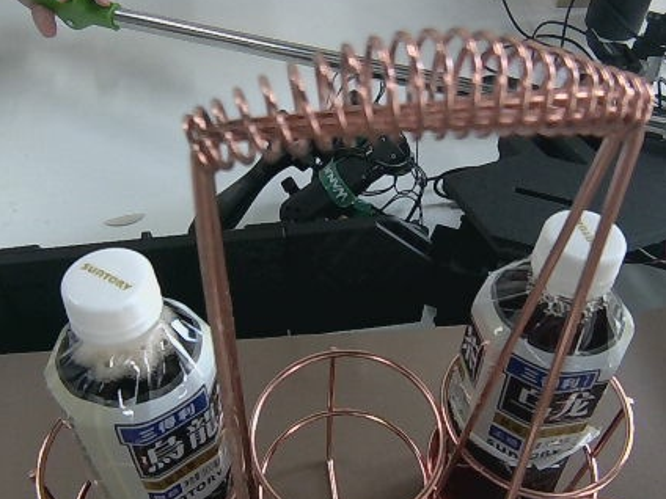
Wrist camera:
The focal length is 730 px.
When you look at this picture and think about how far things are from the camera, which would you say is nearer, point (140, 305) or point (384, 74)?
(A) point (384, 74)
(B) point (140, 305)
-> A
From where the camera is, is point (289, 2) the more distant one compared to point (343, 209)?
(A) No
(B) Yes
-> B
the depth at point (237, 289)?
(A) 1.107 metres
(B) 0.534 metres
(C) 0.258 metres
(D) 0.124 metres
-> B
